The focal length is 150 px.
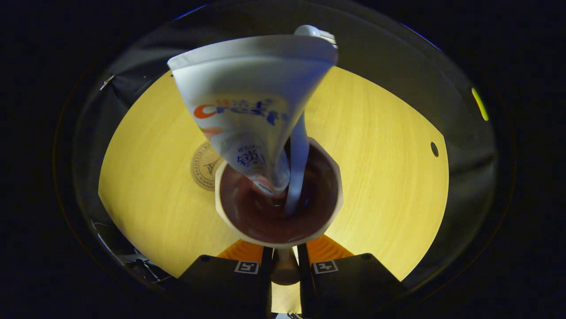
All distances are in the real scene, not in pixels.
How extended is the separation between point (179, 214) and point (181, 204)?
0.069ft

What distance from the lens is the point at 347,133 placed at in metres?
0.227

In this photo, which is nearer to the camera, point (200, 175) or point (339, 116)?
point (200, 175)

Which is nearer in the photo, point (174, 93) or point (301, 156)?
point (301, 156)

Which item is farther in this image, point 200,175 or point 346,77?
point 346,77

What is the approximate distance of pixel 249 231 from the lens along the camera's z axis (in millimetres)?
79

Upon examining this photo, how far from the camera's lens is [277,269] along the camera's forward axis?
69mm

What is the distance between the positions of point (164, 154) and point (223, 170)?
23.2 cm

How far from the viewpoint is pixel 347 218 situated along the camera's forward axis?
0.613 ft

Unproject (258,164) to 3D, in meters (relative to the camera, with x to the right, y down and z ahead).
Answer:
(-0.013, 0.000, 0.073)

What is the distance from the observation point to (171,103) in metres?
0.239

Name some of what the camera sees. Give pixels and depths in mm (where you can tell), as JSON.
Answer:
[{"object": "cream cup", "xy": [337, 200], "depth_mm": 75}, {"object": "coaster", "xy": [204, 165], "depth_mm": 201}, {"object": "white toothbrush", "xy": [298, 155], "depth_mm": 86}, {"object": "white toothpaste tube", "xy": [247, 110]}]

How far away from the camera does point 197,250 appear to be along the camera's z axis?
16.0 cm

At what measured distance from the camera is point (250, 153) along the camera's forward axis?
0.206 feet

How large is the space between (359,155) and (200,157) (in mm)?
264

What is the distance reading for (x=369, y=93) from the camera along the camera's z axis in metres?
0.263

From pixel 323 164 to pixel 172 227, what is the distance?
0.270 metres

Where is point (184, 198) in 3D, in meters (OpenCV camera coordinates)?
(-0.163, 0.066, 0.185)
